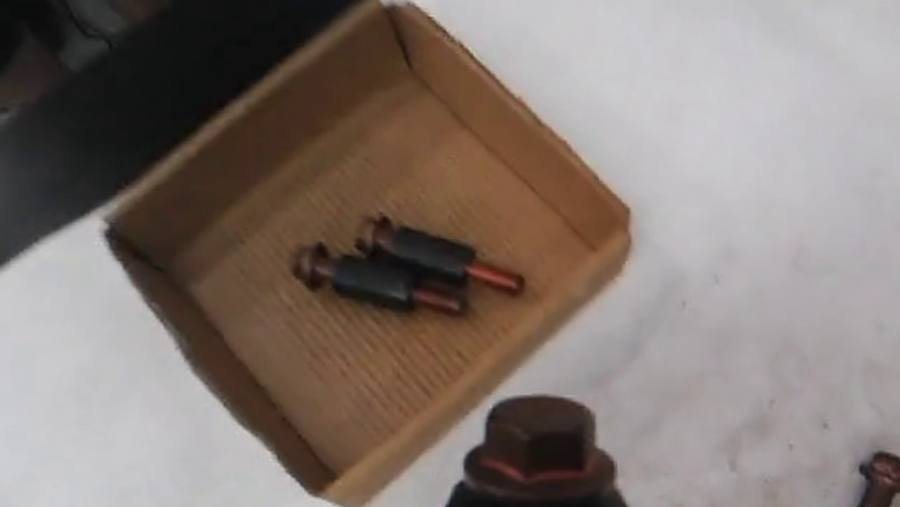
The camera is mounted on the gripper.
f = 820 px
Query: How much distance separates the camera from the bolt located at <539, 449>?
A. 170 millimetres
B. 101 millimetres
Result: B
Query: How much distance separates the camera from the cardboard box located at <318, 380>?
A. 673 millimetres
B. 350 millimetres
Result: B
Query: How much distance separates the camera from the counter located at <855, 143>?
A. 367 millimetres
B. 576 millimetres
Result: A
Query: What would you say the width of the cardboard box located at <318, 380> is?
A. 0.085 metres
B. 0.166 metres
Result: B
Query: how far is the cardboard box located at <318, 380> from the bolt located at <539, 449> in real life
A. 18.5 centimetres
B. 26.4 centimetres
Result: B
